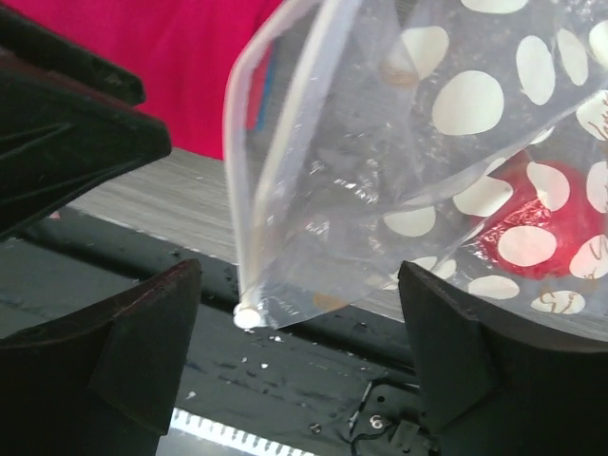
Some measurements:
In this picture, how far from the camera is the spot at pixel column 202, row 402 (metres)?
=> About 0.327 m.
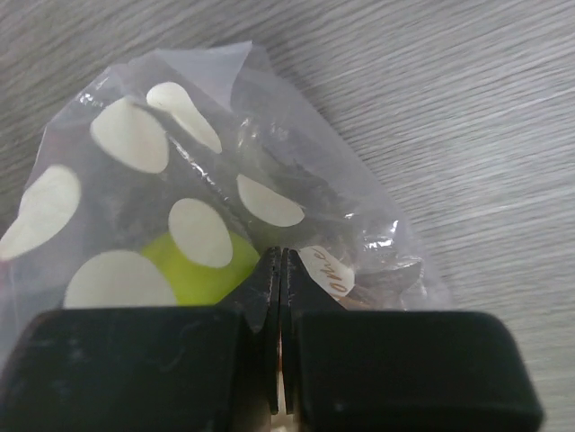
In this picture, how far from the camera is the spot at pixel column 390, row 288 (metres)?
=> About 0.168 m.
